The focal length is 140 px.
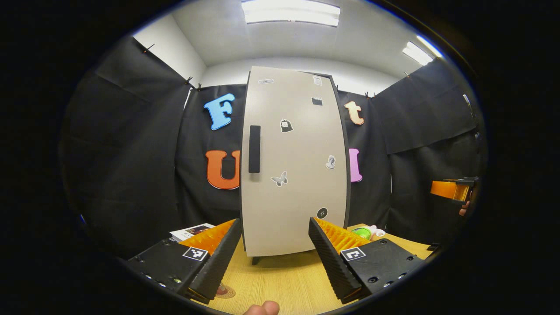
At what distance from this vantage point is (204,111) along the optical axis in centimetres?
93.7

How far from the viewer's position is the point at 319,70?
1.224 metres

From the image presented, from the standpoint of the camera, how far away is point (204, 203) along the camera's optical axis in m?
0.808

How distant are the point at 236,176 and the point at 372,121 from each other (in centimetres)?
125.8

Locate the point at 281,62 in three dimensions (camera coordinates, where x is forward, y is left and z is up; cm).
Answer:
(131.4, -2.9, 131.5)

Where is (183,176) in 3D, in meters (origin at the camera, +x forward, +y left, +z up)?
(0.801, 0.654, -0.142)

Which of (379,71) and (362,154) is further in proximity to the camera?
(379,71)

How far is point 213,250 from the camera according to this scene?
74 millimetres

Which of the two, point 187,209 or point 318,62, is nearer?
point 187,209

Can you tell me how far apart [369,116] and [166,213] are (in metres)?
1.853

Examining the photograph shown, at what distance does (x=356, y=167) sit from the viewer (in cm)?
90.8

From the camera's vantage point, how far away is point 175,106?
75.5 centimetres

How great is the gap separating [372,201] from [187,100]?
177.4cm

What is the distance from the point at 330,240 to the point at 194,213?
1.022 m

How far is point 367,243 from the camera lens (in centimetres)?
7.4

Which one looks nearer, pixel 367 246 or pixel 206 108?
pixel 367 246

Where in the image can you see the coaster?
(225, 291)

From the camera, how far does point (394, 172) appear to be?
908mm
